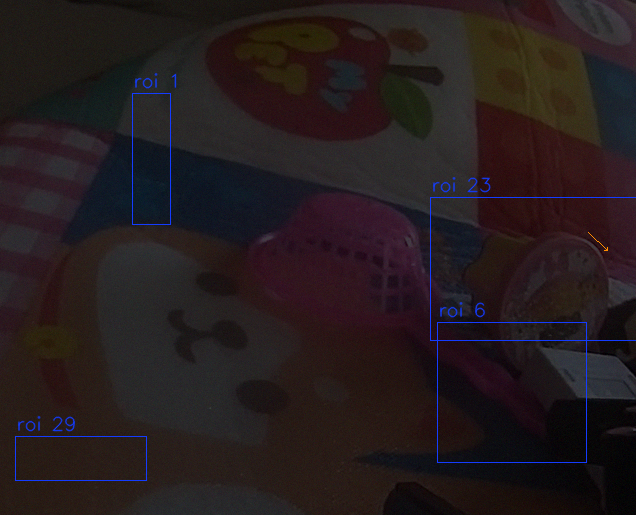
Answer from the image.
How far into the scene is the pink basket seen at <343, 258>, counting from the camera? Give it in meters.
approx. 0.270 meters
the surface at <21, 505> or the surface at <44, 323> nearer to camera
the surface at <21, 505>
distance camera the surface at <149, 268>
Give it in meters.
approx. 0.269 meters
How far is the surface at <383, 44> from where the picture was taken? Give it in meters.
approx. 0.445 meters
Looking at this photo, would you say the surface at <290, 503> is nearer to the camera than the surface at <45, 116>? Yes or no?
yes
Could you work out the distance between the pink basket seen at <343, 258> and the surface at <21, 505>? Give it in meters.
approx. 0.151 meters
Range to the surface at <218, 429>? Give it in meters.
approx. 0.204 meters
